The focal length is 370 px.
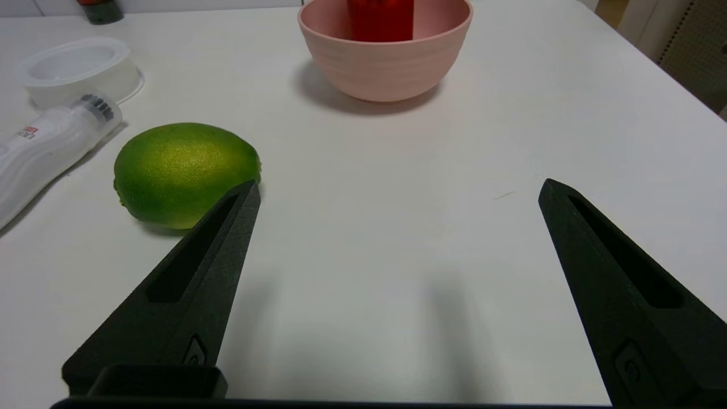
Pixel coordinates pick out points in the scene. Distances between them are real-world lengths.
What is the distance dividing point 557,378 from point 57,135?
0.368 meters

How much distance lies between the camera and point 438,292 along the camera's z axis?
0.209 metres

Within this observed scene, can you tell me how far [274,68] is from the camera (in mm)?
414

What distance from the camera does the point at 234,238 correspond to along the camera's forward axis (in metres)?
0.100

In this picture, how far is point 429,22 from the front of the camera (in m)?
0.365

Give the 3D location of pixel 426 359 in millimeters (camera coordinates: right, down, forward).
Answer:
(30, 76, 182)

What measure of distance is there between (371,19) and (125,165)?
22.3cm

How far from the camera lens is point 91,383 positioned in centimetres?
5.9

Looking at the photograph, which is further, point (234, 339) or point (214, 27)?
point (214, 27)

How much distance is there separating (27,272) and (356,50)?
26.1cm

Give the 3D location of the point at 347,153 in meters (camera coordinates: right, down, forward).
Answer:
(-0.016, -0.043, 0.300)

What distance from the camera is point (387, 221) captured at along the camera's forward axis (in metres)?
0.248

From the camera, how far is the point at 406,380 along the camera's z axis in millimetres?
175

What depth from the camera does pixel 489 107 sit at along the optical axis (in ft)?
1.120

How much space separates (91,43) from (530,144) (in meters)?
0.462

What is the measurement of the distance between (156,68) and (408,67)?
31.4cm

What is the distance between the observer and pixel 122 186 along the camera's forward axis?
0.214m

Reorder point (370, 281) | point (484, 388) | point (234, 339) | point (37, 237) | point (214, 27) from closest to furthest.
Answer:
1. point (484, 388)
2. point (234, 339)
3. point (370, 281)
4. point (37, 237)
5. point (214, 27)

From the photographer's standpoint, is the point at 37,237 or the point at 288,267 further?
the point at 37,237

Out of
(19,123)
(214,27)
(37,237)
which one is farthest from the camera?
(214,27)

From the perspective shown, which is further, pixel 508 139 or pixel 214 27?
pixel 214 27

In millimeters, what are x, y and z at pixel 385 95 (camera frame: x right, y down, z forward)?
(16, -94, 311)
